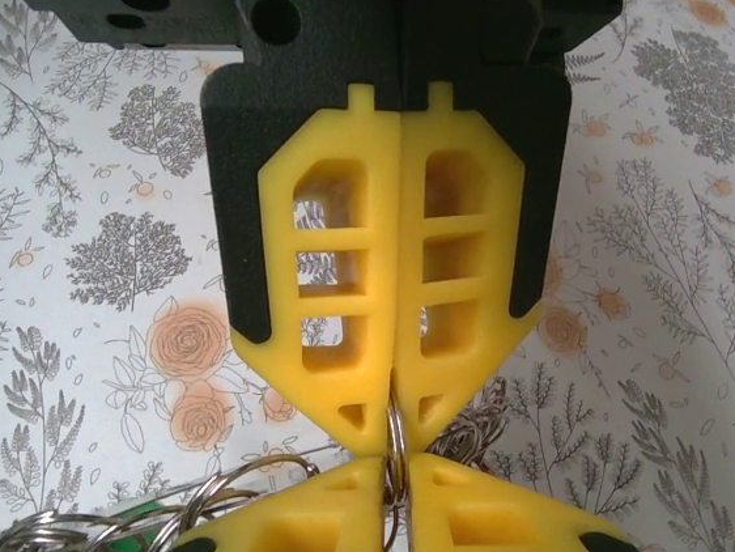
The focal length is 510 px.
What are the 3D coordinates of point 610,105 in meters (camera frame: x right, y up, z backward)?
(0.176, 0.124, -0.364)

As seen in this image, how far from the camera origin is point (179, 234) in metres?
0.29

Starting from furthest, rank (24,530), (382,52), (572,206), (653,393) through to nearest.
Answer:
1. (572,206)
2. (653,393)
3. (24,530)
4. (382,52)

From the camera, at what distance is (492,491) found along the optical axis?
0.239 ft

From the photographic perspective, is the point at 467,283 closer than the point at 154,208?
Yes

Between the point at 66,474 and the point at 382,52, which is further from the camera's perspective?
the point at 66,474

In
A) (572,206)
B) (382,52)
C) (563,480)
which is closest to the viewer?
(382,52)

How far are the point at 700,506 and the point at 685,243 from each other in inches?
6.26

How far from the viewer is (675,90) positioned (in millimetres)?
376

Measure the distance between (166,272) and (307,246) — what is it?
0.751ft

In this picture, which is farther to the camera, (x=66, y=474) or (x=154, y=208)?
(x=154, y=208)

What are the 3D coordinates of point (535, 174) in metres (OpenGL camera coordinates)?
(0.026, 0.016, -0.079)

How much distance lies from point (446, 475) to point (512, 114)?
0.06 metres

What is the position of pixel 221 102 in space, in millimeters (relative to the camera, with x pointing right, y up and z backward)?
(-19, 23, -68)

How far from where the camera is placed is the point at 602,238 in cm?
31.6

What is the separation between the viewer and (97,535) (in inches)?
8.24

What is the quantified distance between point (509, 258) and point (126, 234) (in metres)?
0.26

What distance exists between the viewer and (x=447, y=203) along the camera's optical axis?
0.09 meters

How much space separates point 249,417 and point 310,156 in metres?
0.21

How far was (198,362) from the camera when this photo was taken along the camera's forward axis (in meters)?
0.26

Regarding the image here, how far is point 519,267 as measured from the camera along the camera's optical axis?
8.5 centimetres

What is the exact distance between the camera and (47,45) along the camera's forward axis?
0.34m

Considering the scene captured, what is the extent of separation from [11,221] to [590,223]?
0.34 m
